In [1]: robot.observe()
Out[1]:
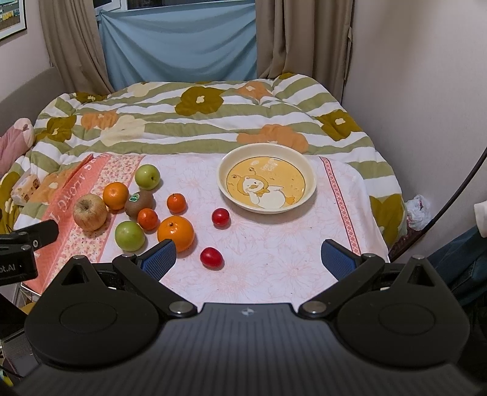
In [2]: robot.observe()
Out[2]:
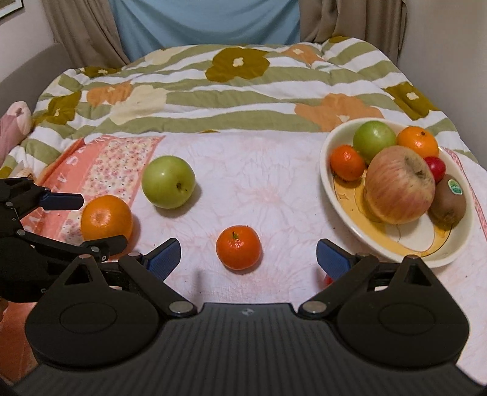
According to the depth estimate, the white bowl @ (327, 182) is 0.20 meters from the camera.
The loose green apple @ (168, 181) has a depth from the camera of 0.21 meters.
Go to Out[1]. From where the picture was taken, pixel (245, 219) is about 0.42 meters away.
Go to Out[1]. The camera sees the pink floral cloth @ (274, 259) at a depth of 0.36 meters.
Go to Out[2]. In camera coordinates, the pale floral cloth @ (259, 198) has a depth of 0.24 meters.
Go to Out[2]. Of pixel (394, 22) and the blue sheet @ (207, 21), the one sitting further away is the blue sheet @ (207, 21).
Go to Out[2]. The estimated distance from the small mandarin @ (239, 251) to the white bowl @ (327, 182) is 0.10 meters.
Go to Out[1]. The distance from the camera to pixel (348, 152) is 0.82 meters.
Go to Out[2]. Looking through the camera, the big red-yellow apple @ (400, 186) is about 0.15 meters away.
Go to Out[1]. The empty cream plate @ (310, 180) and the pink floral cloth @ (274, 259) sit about 0.18 meters from each other.
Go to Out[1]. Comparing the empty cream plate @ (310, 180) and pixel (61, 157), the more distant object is pixel (61, 157).
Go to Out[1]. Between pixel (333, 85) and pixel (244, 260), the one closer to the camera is pixel (244, 260).
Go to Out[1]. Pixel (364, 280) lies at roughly 0.07 meters from the camera.
